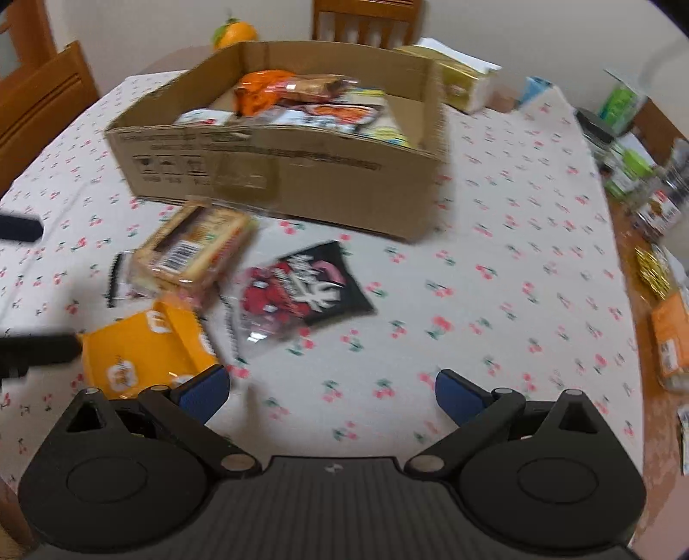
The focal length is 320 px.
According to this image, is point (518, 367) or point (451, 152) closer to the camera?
point (518, 367)

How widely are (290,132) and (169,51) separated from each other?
61.30 inches

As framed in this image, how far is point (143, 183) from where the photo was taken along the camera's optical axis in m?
0.225

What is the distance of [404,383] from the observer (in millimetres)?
179

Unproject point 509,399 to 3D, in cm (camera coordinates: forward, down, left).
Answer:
(8.3, 3.2, -5.3)

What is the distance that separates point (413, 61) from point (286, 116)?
0.618ft

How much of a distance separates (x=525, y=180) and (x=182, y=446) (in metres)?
0.376

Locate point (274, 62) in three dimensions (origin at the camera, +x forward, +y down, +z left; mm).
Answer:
(332, -302, 76)

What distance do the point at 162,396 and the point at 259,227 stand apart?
0.556ft

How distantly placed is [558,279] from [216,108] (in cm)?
39.0

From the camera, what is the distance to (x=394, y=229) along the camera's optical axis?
22.1 centimetres

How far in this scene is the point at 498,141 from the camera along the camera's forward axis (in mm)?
330

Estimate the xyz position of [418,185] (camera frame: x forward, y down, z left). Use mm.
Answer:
(182, -66, -52)

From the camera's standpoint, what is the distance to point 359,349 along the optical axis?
189 millimetres

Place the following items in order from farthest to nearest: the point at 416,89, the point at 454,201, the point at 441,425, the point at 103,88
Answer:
the point at 103,88 > the point at 416,89 > the point at 454,201 > the point at 441,425

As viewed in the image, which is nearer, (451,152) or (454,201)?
(454,201)

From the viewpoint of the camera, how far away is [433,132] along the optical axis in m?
0.206

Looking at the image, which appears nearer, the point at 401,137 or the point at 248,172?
the point at 248,172

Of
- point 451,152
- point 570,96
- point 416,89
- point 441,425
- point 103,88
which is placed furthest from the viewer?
point 103,88

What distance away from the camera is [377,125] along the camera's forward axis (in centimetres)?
25.4

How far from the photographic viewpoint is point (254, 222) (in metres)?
0.234

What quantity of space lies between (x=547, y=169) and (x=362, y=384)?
1.163ft

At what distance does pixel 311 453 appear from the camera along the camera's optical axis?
15.7cm
